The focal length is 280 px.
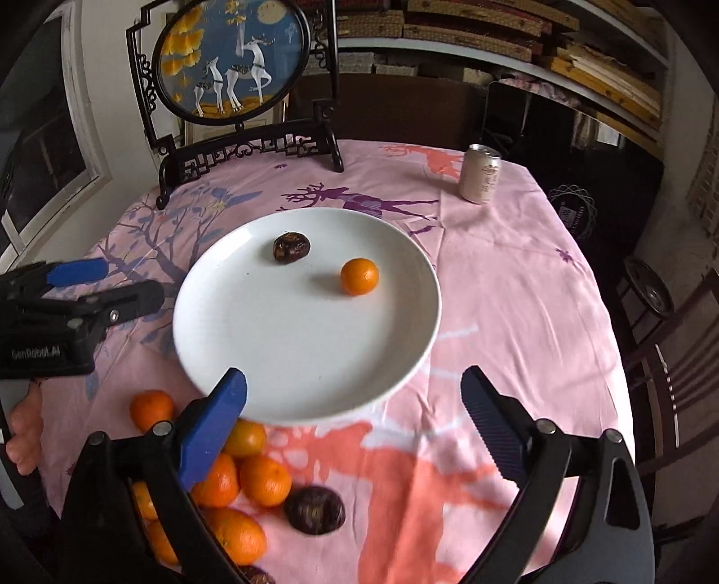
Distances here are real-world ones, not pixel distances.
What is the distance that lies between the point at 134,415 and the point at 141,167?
4.809 feet

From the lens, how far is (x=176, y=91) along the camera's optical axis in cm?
33.2

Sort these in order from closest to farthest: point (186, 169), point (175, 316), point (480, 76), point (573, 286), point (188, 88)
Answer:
point (175, 316) < point (573, 286) < point (188, 88) < point (186, 169) < point (480, 76)

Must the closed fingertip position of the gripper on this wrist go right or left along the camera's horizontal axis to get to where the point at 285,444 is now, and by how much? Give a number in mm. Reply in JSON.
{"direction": "left", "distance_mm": 56}

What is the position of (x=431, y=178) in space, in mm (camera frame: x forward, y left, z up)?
(461, -137, 209)

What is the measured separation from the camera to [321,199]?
0.403 m

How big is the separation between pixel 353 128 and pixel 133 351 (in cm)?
112.3

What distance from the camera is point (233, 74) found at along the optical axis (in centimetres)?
35.3

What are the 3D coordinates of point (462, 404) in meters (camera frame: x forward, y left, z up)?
(0.202, -0.087, -0.091)

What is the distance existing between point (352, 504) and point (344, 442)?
0.165ft

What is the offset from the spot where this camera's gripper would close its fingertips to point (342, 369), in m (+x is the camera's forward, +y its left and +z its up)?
(0.094, 0.012, -0.026)

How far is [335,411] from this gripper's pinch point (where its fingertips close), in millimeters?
68

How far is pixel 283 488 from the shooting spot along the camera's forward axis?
0.477 ft

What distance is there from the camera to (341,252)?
0.314 metres

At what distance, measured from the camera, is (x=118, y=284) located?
301mm

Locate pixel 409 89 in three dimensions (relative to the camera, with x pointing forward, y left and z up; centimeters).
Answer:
(85.8, -21.0, 80.2)

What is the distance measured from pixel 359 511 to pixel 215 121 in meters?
0.616

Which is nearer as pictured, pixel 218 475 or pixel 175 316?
pixel 218 475

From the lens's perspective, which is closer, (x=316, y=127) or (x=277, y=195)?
(x=277, y=195)

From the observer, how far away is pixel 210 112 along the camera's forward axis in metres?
0.392

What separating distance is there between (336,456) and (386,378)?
0.072 meters

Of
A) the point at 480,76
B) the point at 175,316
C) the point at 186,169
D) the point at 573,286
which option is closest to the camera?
the point at 175,316

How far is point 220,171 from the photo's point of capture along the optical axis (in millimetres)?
511

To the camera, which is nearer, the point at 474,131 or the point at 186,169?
the point at 186,169

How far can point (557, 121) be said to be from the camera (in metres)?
0.690

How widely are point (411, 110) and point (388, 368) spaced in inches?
42.26

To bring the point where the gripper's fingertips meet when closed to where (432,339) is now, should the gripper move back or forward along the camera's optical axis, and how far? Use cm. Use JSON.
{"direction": "forward", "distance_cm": 7.9}
